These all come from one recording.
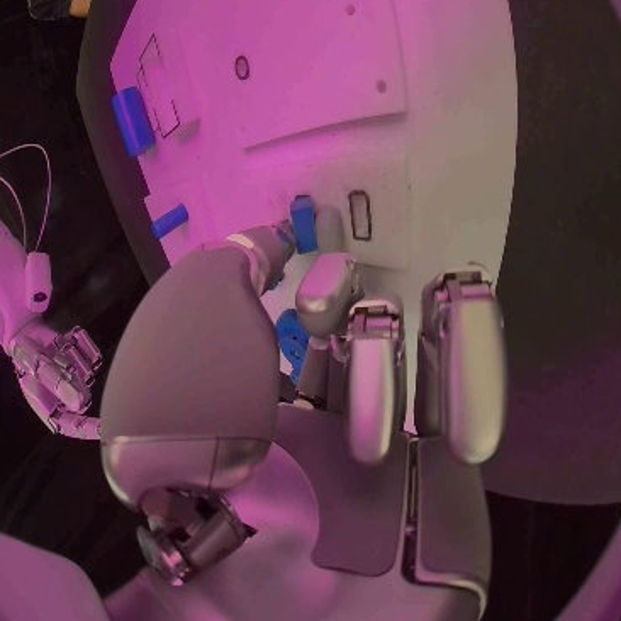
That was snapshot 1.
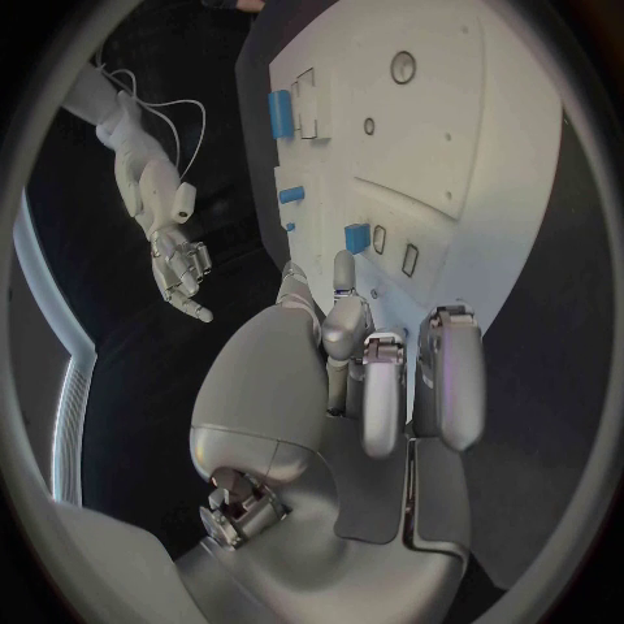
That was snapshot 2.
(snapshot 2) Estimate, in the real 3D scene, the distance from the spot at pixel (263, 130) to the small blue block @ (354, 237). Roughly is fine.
Roughly 34 centimeters
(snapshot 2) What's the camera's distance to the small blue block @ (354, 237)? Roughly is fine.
Roughly 16 centimeters
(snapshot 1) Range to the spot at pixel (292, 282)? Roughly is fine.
Roughly 20 centimeters
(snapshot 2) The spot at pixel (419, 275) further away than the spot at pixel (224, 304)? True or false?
False
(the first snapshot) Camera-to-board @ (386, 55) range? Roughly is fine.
Roughly 7 centimeters
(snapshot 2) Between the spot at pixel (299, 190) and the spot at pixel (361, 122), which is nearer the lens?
The spot at pixel (361, 122)
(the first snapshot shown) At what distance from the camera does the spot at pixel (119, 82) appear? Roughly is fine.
Roughly 16 centimeters
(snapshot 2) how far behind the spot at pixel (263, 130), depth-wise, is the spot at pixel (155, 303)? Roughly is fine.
Roughly 51 centimeters
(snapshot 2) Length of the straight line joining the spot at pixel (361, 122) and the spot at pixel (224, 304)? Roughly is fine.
Roughly 90 centimeters
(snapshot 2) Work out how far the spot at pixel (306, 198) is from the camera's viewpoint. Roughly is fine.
Roughly 25 centimeters
